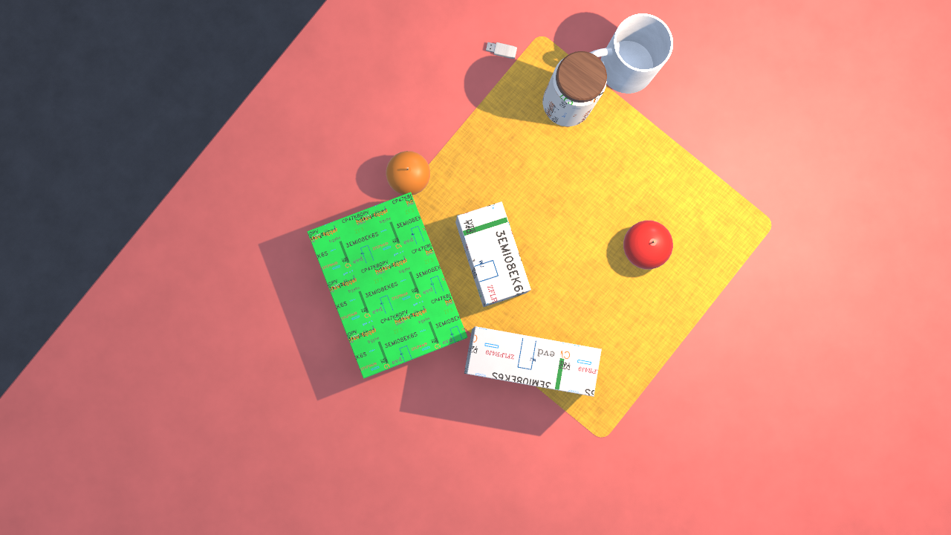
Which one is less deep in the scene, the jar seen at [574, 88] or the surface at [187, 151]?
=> the jar seen at [574, 88]
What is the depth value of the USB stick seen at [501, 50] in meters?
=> Looks like 1.46 meters.
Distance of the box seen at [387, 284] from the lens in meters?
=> Looks like 1.37 meters.
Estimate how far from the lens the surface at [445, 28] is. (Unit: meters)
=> 1.46 meters from the camera.
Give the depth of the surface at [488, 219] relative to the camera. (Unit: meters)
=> The depth is 1.37 meters.
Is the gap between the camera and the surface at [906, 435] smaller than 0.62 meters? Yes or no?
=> no
